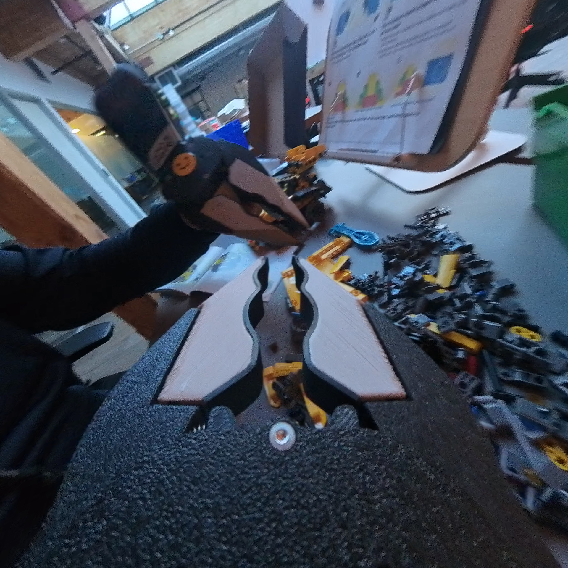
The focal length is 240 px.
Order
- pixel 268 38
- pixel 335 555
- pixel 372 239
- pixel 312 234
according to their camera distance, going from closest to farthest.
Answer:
pixel 335 555
pixel 372 239
pixel 312 234
pixel 268 38

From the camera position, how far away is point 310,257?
347mm

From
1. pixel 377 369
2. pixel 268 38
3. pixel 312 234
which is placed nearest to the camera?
pixel 377 369

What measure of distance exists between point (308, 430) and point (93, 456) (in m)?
0.05

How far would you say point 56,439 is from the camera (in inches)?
11.43

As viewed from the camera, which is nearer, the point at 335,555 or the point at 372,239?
the point at 335,555

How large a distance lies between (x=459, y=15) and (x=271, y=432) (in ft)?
1.29

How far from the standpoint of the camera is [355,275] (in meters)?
0.29

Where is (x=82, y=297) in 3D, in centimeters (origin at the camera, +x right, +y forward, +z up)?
(-31.6, 37.3, -2.2)

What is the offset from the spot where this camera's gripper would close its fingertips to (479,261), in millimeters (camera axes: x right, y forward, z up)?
(178, 64, 6)

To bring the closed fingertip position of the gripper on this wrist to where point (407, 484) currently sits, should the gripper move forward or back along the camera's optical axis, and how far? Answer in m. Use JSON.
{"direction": "back", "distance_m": 0.108}

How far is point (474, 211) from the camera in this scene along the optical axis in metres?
0.29

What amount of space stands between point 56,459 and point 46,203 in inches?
37.48

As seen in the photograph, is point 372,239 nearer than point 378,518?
No

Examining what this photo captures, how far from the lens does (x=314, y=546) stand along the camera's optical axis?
0.04m

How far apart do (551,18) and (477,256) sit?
7.316ft

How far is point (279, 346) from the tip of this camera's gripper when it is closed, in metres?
0.14

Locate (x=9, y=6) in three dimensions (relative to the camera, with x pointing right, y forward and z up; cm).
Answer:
(-362.9, 314.8, 366.4)

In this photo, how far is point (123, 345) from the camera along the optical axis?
5.873ft

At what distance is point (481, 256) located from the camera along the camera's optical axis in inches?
9.39

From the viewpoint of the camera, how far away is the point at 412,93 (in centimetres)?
29.4

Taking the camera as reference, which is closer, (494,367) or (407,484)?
(407,484)

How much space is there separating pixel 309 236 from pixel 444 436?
0.37 meters

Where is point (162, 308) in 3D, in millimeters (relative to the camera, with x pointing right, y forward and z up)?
(-223, 439, -45)

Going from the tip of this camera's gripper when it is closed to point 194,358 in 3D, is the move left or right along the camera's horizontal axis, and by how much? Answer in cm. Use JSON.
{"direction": "left", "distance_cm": 2.7}

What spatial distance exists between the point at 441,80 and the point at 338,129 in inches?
7.86

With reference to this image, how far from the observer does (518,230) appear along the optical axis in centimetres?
24.2
